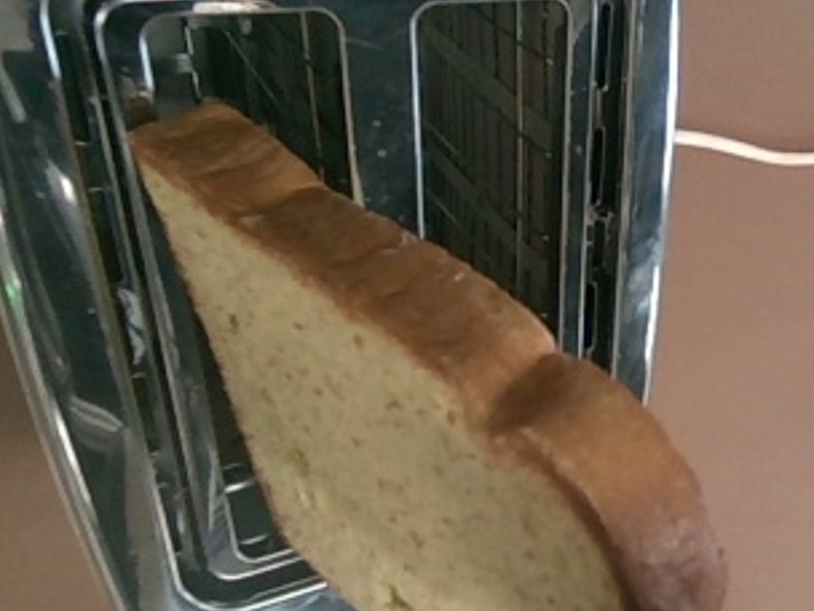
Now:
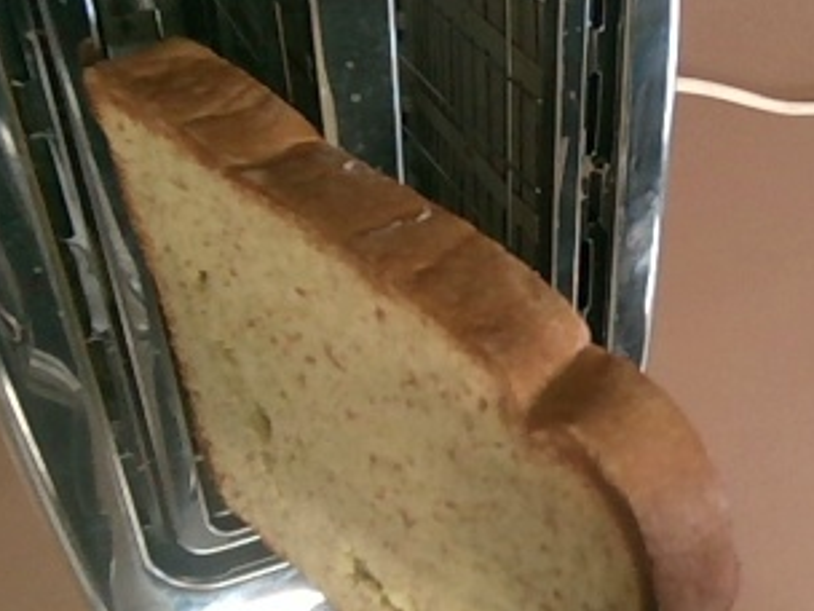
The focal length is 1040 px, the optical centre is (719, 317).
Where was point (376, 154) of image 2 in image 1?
[398, 204]
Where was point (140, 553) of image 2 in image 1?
[173, 579]
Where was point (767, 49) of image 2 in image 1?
[762, 103]
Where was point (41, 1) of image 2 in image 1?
[106, 70]
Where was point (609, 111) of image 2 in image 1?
[612, 163]
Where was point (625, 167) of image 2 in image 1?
[627, 215]
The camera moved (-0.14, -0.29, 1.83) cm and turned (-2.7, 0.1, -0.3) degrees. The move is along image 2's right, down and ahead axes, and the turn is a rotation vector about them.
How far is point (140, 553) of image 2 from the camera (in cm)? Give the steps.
Match in image 1: (173, 579)
Lens distortion: small
Without the rotation = (173, 579) rotated by (2.7, -0.1, 0.3) degrees = (175, 525)
Disparity in x = 175 − 140 = 35 px
Pixels from centre = 175 − 719 = -544 px
Depth = (focal length × move right − pixels from centre × move ahead) / disparity = (1040 × (-0.14) − (-544) × 1.83) / 35 = (-145.6 − (-995.52)) / 35 = 849.92 / 35 = 24.3 cm
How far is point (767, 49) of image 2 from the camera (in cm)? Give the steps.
Match in image 1: (762, 103)
Lens distortion: small
Without the rotation = (762, 103) rotated by (2.7, -0.1, 0.3) degrees = (762, 52)
Disparity in x = 762 − 767 = -5 px, too small to triangulate
Depth by eye ≈ 49.9 cm
